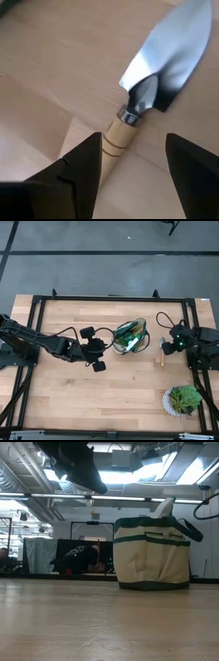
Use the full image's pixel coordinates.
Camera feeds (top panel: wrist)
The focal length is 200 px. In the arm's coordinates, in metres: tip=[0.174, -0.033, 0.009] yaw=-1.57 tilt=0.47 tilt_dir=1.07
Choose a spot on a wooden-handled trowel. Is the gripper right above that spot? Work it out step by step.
Wooden-handled trowel: at (164, 58)
Where the gripper would land: (150, 132)
Gap right in the picture ≈ 0.009 m
Gap up in the picture ≈ 0.047 m
Picture right, in the arm's axes = (cos(yaw), sin(yaw)) = (cos(-1.57), sin(-1.57)) = (0.001, -1.000)
Picture up, in the arm's axes = (-sin(yaw), cos(yaw)) = (1.000, 0.001)
Move = gap right × picture right + gap up × picture up = 0.009 × (0.001, -1.000) + 0.047 × (1.000, 0.001) = (0.047, -0.009) m
Target = tip + move = (0.174, -0.033) + (0.047, -0.009) = (0.221, -0.042) m
Length of the move = √(0.047² + (-0.009)²) = 0.048 m
Lined up (within 0.02 m)? 0.048 ≥ 0.02, so no
